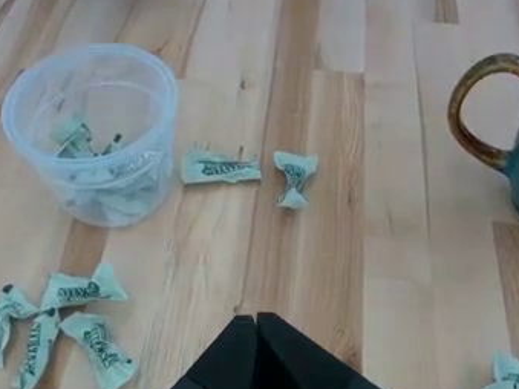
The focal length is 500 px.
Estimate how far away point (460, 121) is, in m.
0.32
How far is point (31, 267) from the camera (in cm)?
33.4
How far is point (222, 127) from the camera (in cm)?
39.6
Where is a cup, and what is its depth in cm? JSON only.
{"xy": [94, 130], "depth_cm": 36.5}
